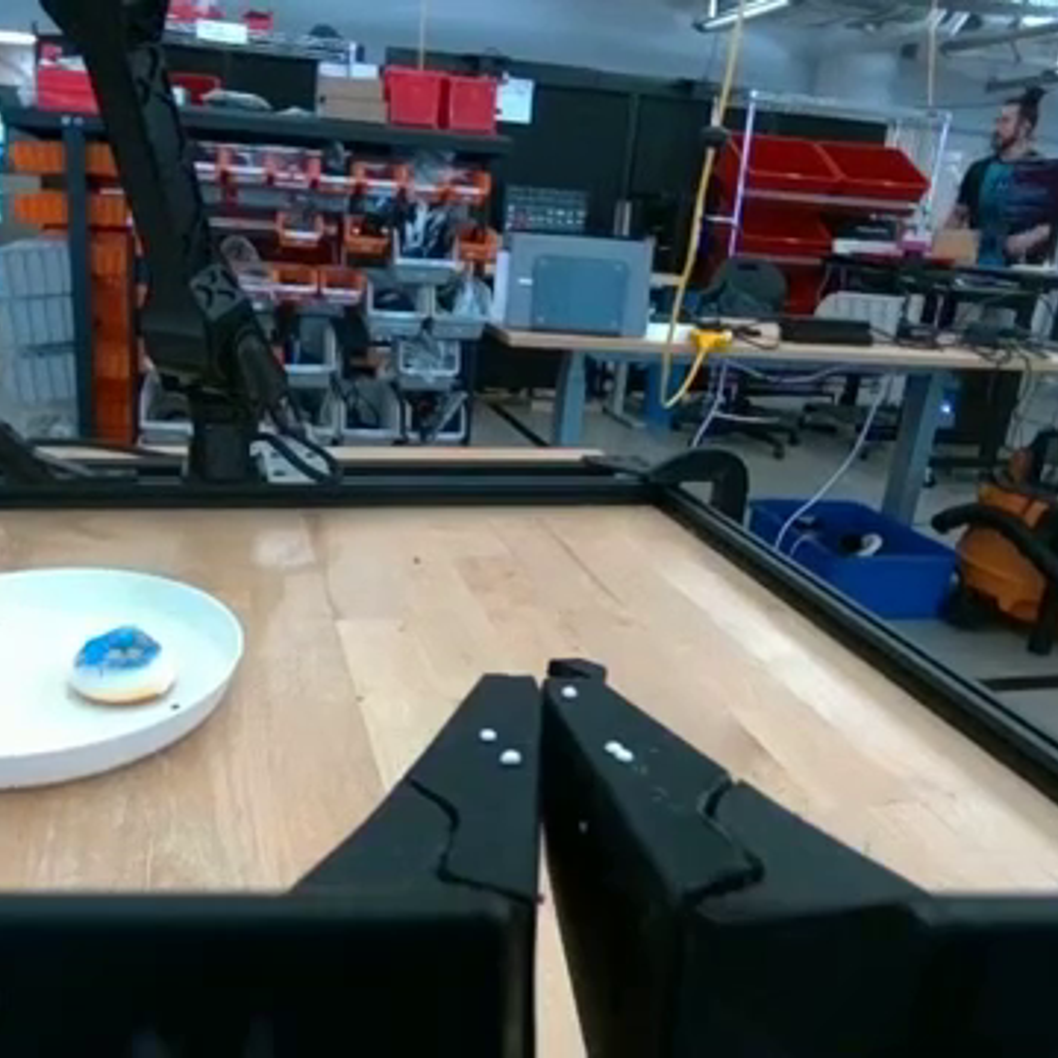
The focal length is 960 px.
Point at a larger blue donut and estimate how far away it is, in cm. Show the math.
Position in the image: (116, 650)
Edge pixels: (83, 649), (160, 649)
Apparent span = 160 - 83 = 77 px
Actual span ~ 3.7 cm
Depth = focal length * actual span / apparent span = 960 * 3.7 / 77 = 46.1 cm
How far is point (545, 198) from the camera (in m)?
2.956
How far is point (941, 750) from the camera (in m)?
0.453
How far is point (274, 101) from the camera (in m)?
2.452
